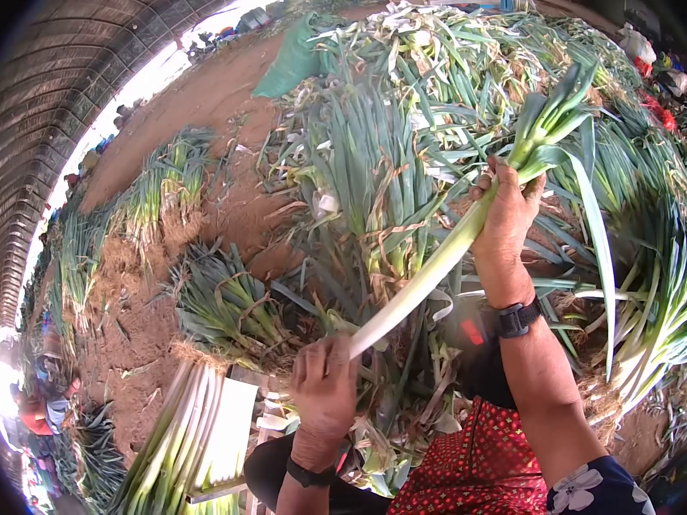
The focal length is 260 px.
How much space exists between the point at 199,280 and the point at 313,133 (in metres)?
0.85

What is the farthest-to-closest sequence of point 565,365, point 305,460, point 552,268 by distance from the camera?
point 552,268 → point 305,460 → point 565,365

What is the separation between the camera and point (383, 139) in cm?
102.2

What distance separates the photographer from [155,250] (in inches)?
52.87

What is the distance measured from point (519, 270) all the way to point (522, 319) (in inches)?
2.08

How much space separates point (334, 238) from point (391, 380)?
556 mm

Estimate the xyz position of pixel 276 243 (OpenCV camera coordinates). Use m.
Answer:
(-0.292, -0.064, 1.132)

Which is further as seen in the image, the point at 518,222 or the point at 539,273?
the point at 539,273

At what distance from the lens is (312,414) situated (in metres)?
0.26

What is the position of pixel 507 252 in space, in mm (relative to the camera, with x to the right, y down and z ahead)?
(167, -7, 233)

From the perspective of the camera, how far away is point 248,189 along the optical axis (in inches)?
56.37

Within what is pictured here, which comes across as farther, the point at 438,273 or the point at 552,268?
the point at 552,268

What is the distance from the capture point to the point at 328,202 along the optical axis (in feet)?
3.37

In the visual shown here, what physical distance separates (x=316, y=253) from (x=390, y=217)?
324 mm

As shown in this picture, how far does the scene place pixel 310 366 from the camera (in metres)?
0.27

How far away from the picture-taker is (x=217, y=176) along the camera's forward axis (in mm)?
1620

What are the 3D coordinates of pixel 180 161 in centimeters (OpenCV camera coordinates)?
(-118.8, -71.0, 156.4)

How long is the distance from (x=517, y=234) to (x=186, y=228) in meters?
1.56

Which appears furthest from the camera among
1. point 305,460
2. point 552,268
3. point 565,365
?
point 552,268

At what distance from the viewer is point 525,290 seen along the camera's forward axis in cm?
22.7

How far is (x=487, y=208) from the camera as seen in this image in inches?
10.41

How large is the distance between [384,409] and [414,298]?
528 millimetres

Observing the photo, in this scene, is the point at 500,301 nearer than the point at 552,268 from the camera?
Yes
